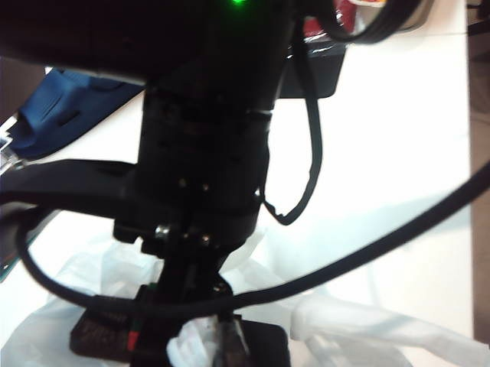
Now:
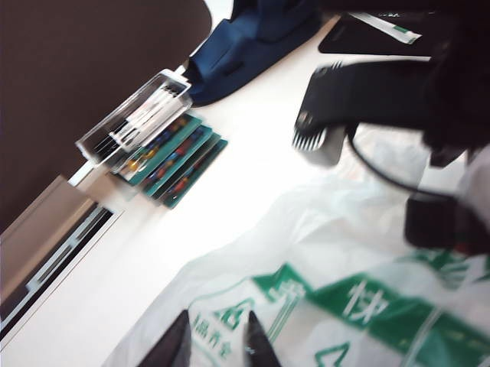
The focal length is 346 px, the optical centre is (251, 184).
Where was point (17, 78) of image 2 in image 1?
out of view
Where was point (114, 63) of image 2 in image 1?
out of view
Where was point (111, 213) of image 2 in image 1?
out of view
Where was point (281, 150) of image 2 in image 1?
hidden
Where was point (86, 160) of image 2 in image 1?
out of view
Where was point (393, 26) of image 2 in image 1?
hidden
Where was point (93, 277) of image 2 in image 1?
out of view
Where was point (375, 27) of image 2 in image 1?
hidden
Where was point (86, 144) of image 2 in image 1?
out of view
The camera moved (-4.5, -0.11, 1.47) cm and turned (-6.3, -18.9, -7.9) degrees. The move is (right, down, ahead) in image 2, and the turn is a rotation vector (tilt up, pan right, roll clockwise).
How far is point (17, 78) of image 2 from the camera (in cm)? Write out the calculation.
Match in image 1: out of view, so can't triangulate
Depth ≈ 48.5 cm
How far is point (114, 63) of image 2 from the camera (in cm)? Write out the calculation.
Match in image 1: out of view, so can't triangulate
Depth ≈ 57.8 cm
